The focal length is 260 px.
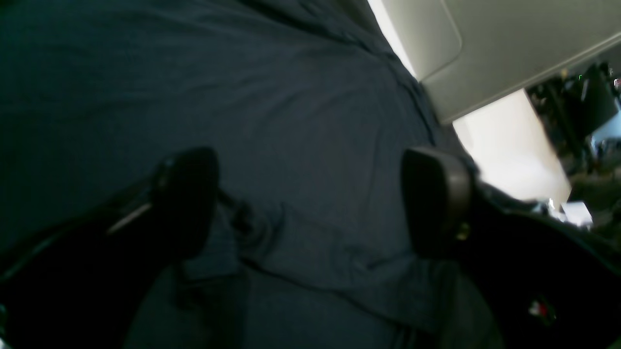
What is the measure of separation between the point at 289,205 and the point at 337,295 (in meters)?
0.109

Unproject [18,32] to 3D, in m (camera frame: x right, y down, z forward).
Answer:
(-0.233, -0.114, 0.200)

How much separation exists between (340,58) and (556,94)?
1525mm

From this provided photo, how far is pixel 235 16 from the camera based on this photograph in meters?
0.326

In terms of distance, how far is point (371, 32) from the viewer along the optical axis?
514 millimetres

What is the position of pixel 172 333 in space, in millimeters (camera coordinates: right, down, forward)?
(-106, 117, 195)

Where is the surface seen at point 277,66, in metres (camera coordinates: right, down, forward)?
(-0.049, -0.143, 0.343)

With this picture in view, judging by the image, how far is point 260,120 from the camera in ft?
0.985

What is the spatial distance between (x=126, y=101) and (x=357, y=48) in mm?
379

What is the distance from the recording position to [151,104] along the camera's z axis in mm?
237

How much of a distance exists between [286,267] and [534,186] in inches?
37.39

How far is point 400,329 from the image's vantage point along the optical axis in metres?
0.313

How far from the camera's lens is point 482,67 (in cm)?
50.1

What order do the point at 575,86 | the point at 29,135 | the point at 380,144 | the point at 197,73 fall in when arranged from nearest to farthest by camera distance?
1. the point at 29,135
2. the point at 197,73
3. the point at 380,144
4. the point at 575,86

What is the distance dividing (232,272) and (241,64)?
0.230m

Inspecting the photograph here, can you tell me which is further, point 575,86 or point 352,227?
point 575,86

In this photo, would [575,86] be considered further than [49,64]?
Yes

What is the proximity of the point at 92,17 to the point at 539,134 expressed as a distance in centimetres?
154.2

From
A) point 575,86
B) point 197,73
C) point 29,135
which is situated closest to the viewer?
point 29,135

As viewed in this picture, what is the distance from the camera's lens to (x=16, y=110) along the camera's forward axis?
7.26 inches

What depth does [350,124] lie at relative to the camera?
15.44 inches

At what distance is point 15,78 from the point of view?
19.0 cm
